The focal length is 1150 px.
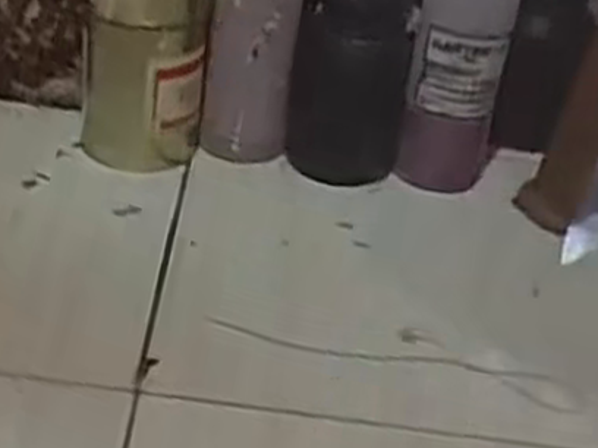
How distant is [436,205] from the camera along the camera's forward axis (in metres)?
1.012

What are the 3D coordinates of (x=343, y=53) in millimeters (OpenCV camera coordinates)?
(40, -153, 1039)

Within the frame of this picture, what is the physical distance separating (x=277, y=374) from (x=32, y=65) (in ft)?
1.434

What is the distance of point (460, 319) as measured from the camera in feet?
2.949

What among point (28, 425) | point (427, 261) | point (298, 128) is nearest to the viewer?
point (28, 425)

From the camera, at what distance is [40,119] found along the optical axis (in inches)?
42.79

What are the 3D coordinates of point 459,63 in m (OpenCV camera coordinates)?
(0.134, -0.136, 0.987)

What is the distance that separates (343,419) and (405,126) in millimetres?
378

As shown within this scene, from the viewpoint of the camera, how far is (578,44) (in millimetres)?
1041

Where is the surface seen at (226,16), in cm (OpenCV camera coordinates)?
(-6.1, -17.6, 96.8)

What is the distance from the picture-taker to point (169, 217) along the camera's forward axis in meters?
0.948

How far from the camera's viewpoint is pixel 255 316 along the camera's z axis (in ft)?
2.865

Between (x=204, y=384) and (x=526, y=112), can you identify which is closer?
(x=204, y=384)

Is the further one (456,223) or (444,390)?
(456,223)

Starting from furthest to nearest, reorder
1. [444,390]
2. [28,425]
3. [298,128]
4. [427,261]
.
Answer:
1. [298,128]
2. [427,261]
3. [444,390]
4. [28,425]

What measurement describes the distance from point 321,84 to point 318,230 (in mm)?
157

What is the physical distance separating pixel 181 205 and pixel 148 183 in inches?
1.65

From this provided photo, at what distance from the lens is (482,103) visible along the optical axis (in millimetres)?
1023

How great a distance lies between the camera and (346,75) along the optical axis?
1.053 m

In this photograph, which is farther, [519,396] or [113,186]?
[113,186]

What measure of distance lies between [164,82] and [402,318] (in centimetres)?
28.7

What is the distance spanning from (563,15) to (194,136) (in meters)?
0.339

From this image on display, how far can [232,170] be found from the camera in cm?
103.3
